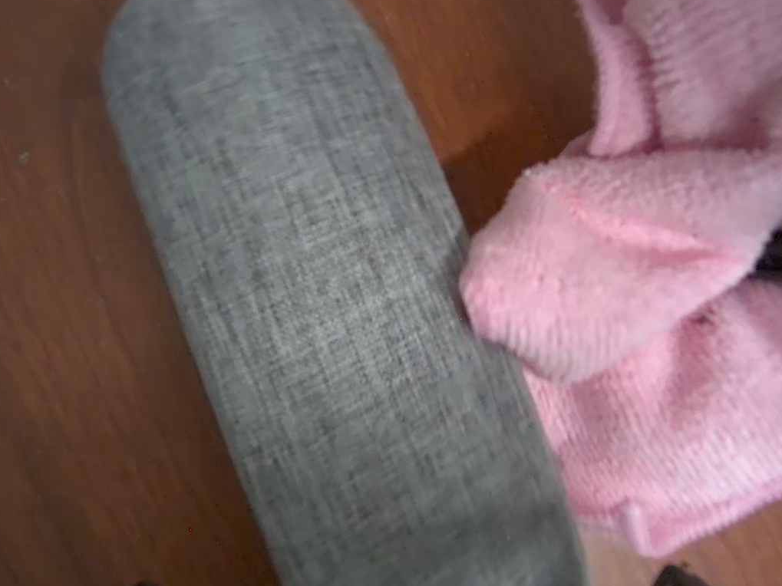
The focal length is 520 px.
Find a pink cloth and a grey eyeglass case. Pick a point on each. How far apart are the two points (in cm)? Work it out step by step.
Pink cloth: at (691, 322), depth ≈ 10.5 cm
Grey eyeglass case: at (331, 307), depth ≈ 9.4 cm
Gap across the image ≈ 7.1 cm
Depth gap = 10.5 - 9.4 = 1.1 cm
Distance = √(gap across the image² + depth gap²) = √(7.1² + 1.1²) = 7.2 cm
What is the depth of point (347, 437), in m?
0.09
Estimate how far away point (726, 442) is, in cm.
10.2
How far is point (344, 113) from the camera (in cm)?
10.1
